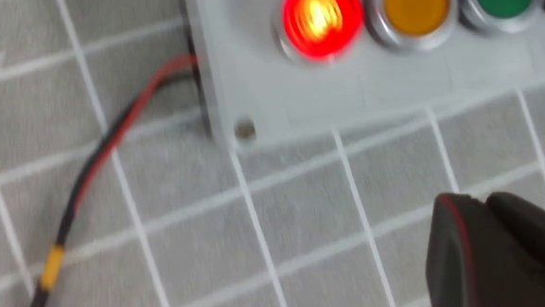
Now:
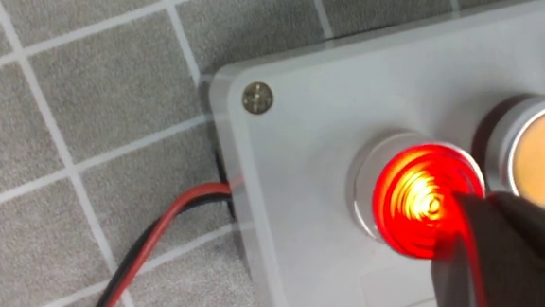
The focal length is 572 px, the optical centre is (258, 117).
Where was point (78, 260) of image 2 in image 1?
[78, 123]
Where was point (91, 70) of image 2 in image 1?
out of view
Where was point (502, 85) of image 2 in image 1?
out of view
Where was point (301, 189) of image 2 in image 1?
[239, 20]
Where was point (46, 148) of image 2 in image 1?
[60, 32]
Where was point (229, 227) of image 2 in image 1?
[198, 109]
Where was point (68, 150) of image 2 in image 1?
[76, 34]
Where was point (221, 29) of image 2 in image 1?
out of view
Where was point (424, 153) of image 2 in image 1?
out of view
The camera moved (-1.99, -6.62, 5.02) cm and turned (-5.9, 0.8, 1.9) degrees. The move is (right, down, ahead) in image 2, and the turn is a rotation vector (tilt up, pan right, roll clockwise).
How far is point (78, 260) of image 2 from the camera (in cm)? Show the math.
In image 1: (78, 123)
Lens distortion: small
Without the rotation = (78, 123) rotated by (5.9, -0.8, -1.9) degrees = (68, 70)
Shift in y = 70 - 260 = -190 px
Pixels from centre = 70 - 117 = -47 px
Depth = (focal length * move down - pixels from centre * move ahead) / shift = (572 * (-6.62) - (-47) * 5.02) / (-190) = (-3786.64 - (-235.94)) / (-190) = -3550.7 / (-190) = 18.7 cm
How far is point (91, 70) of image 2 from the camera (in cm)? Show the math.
In image 1: out of view, so can't triangulate
Depth by eye ~ 18.3 cm
